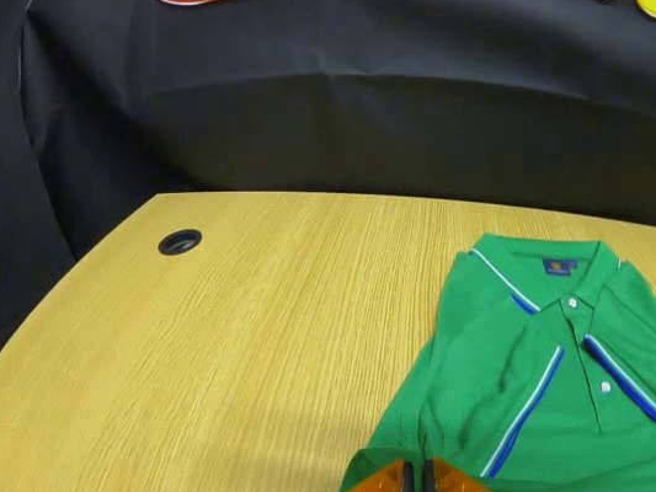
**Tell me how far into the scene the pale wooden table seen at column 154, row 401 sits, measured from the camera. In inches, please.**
about 9.5 in

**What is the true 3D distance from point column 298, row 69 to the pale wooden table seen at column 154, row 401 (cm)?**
about 41.4 cm

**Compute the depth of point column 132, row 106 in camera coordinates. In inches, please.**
about 19.6 in

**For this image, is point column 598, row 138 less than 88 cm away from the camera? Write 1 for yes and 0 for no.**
1

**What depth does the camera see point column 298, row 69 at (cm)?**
about 43.4 cm

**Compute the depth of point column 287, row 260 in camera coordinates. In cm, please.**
about 38.7 cm

